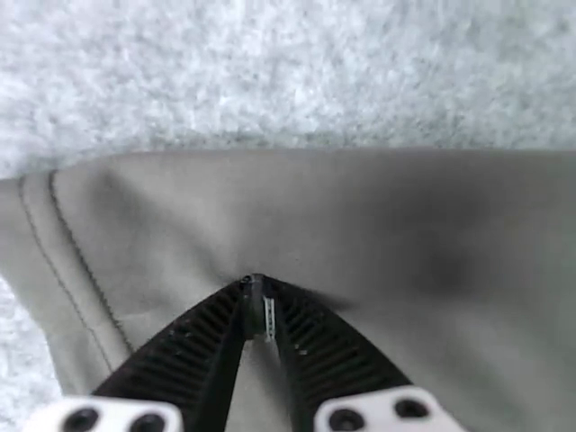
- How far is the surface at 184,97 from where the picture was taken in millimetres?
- ~95 mm.
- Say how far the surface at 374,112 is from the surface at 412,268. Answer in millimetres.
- ~61 mm.
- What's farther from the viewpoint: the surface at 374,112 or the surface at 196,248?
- The surface at 196,248.
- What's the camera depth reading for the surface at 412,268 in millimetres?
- ~135 mm.
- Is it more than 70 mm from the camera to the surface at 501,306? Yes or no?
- Yes.
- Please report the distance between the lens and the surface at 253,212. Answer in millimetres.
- ~128 mm.
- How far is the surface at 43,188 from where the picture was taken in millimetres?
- ~119 mm.
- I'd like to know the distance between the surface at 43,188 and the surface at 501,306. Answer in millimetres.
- ~148 mm.
